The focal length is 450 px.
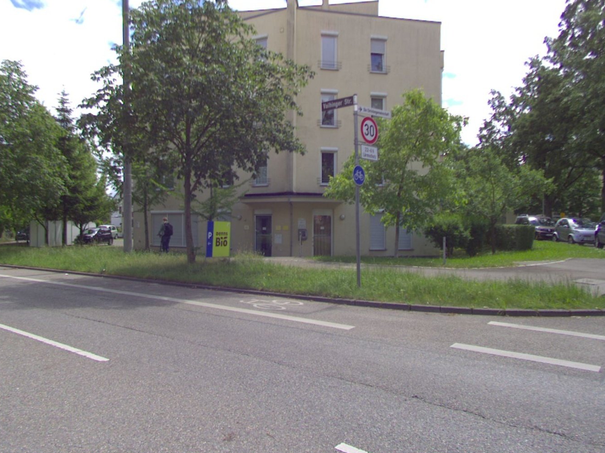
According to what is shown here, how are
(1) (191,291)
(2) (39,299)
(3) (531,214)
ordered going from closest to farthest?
(2) (39,299) < (1) (191,291) < (3) (531,214)

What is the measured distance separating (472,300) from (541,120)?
43742 millimetres

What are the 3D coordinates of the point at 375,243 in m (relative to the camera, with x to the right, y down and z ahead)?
(3.72, 0.85, 24.10)

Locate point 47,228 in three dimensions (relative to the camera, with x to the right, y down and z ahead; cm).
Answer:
(-1844, 19, 3121)

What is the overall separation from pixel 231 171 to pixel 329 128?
1145cm

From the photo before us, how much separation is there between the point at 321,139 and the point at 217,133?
10.2 m

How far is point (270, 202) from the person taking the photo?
70.5 feet

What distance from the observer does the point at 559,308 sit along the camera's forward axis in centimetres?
815

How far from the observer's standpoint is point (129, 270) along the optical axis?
44.5 feet

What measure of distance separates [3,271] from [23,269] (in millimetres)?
877

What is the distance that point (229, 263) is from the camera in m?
13.0

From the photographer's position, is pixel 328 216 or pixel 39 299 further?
pixel 328 216

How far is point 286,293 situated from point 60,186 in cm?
1751

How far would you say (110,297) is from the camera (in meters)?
9.74

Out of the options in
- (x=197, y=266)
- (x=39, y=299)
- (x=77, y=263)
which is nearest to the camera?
(x=39, y=299)

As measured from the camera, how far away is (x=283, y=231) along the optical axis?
74.7 ft

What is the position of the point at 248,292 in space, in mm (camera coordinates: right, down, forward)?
(-1225, 1445, 10188)

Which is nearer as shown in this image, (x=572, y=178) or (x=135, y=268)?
(x=135, y=268)

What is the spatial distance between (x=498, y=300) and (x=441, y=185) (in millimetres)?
8515

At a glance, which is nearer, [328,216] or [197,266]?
[197,266]

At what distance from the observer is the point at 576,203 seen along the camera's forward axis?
7269cm

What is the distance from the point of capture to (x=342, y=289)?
9452 mm

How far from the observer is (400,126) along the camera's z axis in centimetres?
1562
